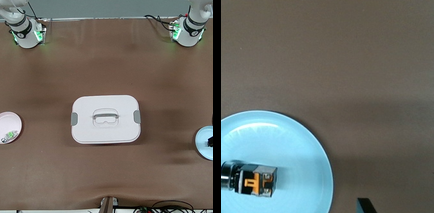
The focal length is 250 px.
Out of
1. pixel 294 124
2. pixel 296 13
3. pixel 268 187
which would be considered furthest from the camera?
pixel 296 13

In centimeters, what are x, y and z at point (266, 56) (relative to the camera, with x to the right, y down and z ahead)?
(-7.9, -6.5, 31.9)

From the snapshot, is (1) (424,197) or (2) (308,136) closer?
(2) (308,136)

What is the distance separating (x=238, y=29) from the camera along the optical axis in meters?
0.317

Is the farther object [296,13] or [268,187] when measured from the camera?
[296,13]

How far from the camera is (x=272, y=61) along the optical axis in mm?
319

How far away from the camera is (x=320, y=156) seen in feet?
1.010

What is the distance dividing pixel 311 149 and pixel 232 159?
0.342 feet

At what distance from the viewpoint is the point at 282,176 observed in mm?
313

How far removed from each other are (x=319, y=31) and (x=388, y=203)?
23.8cm

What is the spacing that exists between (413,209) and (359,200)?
8.60 inches

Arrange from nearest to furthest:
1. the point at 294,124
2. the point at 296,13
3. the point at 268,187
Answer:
the point at 268,187
the point at 294,124
the point at 296,13

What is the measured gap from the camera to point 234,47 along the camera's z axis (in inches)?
12.45

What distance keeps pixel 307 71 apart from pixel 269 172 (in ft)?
0.444

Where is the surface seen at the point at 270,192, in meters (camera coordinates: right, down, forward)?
(-0.066, 0.101, 0.282)

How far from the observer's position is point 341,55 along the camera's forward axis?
0.326 meters

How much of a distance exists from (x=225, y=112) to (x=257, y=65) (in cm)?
7.5

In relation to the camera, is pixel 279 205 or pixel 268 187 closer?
pixel 268 187

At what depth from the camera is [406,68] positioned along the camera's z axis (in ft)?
1.086

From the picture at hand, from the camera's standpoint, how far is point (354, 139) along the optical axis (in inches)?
12.77

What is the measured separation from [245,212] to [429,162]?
0.247m

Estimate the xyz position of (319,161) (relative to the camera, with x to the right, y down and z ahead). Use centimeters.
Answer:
(-1.1, 6.8, 31.0)

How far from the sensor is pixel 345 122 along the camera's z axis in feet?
1.063
